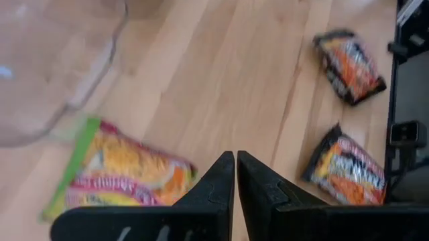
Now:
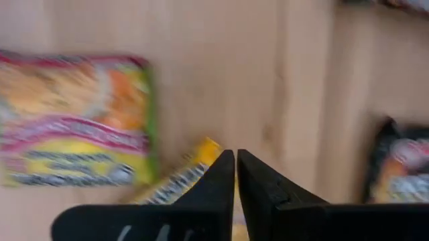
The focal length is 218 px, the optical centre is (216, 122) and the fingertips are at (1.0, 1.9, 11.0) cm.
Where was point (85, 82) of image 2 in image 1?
[160, 167]
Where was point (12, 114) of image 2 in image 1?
[102, 167]
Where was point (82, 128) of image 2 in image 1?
[141, 194]
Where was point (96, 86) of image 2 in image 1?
[165, 171]
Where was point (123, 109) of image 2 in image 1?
[172, 191]
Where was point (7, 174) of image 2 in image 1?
[61, 206]
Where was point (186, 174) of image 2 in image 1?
out of view
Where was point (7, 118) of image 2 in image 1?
[95, 167]
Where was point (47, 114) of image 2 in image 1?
[125, 176]
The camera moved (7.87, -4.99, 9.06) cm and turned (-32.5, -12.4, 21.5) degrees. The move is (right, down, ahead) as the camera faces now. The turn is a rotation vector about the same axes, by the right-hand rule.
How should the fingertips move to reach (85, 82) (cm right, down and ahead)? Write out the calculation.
Match in image 1: (160, 167)
Lens distortion: small
With the camera's turn undone = (160, 167) rotated by (32.5, 12.4, -21.5) degrees = (204, 51)
Disparity in x = 204 - 85 = 119 px
Pixels from centre = 204 - 216 = -12 px
Depth = (focal length × move right - pixels from centre × move ahead) / disparity = (218 × 7.87 - (-12) × 9.06) / 119 = (1715.66 - (-108.72)) / 119 = 1824.38 / 119 = 15.3 cm
Right of the camera ≈ -9.3 cm
Down from the camera ≈ -2.9 cm
Offset = (right, down, depth) - fingertips = (-9.3, -2.9, 15.3) - (1.0, 1.9, 11.0) = (-10.3, -4.8, 4.3) cm
Would the fingertips close on that exact spot? no
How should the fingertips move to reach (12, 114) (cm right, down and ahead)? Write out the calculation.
Match in image 1: (102, 167)
Lens distortion: small
With the camera's turn undone = (102, 167) rotated by (32.5, 12.4, -21.5) degrees = (156, 72)
Disparity in x = 156 - 12 = 144 px
Pixels from centre = 156 - 216 = -60 px
Depth = (focal length × move right - pixels from centre × move ahead) / disparity = (218 × 7.87 - (-60) × 9.06) / 144 = (1715.66 - (-543.6)) / 144 = 2259.26 / 144 = 15.7 cm
Right of the camera ≈ -14.9 cm
Down from the camera ≈ -0.6 cm
Offset = (right, down, depth) - fingertips = (-14.9, -0.6, 15.7) - (1.0, 1.9, 11.0) = (-15.9, -2.5, 4.7) cm
Would the fingertips close on that exact spot? no
